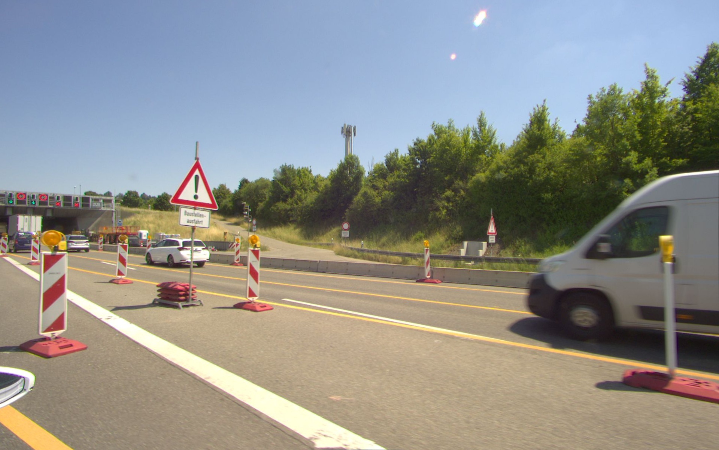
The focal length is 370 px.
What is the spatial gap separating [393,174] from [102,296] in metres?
38.6

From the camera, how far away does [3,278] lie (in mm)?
12703

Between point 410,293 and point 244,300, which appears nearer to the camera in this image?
point 244,300

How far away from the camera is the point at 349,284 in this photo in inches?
507

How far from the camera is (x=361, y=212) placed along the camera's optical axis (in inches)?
1941

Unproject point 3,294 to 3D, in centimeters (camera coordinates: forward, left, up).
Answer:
(936, 909, -153)

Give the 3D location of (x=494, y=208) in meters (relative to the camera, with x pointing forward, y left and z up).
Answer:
(26.82, -9.85, 1.64)

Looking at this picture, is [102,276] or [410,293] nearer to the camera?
[410,293]

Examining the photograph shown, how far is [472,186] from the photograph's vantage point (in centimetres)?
2910

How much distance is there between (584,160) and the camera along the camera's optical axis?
880 inches

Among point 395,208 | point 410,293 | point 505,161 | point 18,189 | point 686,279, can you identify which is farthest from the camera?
point 18,189

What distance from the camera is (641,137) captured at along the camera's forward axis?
72.2 ft

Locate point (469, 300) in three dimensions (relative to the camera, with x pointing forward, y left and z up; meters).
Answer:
(9.77, -2.90, -1.74)

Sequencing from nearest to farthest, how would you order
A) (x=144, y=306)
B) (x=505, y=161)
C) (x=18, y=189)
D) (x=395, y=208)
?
(x=144, y=306) < (x=505, y=161) < (x=395, y=208) < (x=18, y=189)

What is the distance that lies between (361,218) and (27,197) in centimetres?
6671

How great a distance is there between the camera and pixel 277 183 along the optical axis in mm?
70109

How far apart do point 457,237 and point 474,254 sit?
2448mm

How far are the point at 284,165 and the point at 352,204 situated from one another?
22.4m

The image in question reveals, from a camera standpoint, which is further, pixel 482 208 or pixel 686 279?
pixel 482 208

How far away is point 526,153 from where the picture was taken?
26.1m

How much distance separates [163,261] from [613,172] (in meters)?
26.6

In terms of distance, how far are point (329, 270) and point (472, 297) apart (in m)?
8.43

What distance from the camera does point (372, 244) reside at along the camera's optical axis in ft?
113
